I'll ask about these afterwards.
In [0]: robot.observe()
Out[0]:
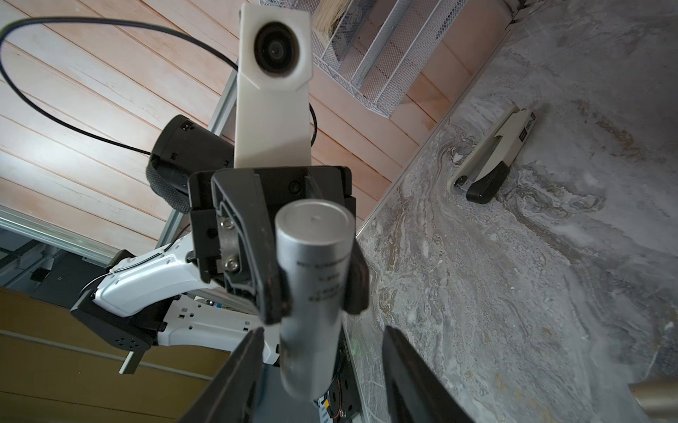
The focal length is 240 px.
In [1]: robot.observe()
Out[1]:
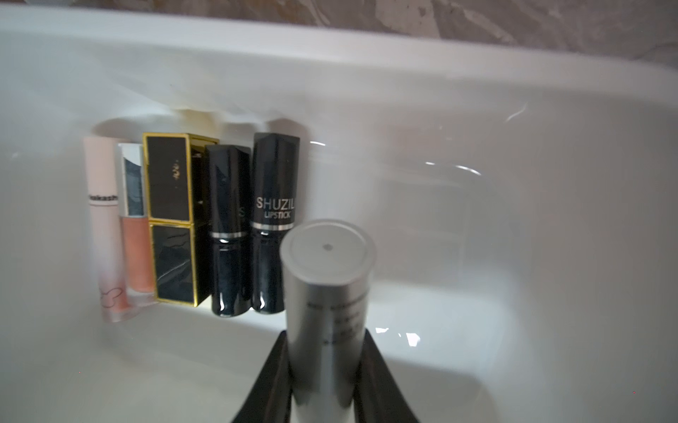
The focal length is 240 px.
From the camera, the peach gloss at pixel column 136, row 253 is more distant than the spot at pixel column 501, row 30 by 2.0 cm.
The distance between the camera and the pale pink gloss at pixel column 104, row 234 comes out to 12.6 cm.
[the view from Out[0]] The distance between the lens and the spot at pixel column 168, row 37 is 47.1 cm.
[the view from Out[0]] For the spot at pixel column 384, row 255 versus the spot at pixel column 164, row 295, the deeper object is the spot at pixel column 384, row 255.
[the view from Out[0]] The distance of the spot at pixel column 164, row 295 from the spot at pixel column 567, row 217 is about 50.5 cm.
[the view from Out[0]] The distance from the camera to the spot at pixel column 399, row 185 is 58.1 cm.
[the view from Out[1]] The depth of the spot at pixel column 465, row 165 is 10.3 cm.
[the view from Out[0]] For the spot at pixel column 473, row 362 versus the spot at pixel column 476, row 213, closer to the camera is the spot at pixel column 473, row 362.
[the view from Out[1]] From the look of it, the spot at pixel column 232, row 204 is 10.4 cm from the camera.
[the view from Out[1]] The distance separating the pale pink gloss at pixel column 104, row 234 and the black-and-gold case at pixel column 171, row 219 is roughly 5.4 cm.
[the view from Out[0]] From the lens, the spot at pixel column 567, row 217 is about 27.5 cm away.
